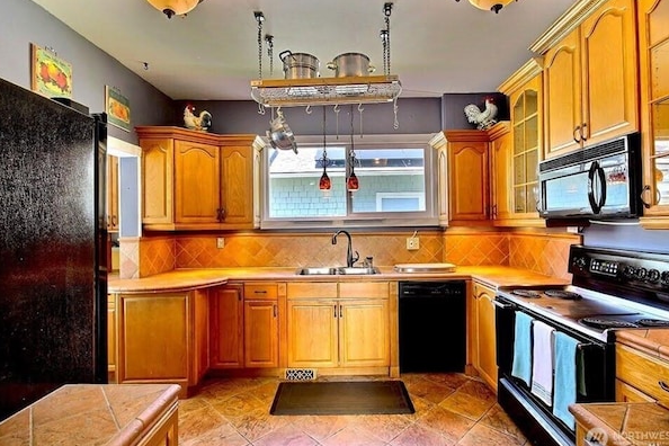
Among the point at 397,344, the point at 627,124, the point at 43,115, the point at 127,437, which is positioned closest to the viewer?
the point at 127,437

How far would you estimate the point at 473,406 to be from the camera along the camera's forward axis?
2.66 metres

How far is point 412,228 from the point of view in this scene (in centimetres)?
382

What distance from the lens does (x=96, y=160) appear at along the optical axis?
4.19 ft

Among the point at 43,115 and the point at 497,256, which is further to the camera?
the point at 497,256

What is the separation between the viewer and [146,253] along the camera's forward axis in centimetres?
325

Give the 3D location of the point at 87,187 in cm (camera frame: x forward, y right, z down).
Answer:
(123, -81, -12)

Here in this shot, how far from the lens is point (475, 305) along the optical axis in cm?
304

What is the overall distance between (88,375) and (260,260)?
256 cm

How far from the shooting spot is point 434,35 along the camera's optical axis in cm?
253

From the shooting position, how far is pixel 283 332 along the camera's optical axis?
3.15 m

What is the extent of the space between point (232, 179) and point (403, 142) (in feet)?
5.74

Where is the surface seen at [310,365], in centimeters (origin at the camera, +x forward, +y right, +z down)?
(315, -20, 119)

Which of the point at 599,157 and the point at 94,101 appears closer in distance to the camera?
the point at 599,157

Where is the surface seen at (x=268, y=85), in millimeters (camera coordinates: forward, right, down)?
(2314, -410, -860)

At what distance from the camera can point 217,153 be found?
3.50 meters

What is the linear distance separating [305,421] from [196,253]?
202cm

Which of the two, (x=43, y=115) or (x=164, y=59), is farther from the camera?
(x=164, y=59)

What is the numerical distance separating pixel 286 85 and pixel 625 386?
2.28m

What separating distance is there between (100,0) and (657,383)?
126 inches

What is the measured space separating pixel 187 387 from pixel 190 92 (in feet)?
8.61

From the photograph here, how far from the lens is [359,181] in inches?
151

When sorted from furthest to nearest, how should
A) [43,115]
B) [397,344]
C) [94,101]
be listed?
[397,344]
[94,101]
[43,115]
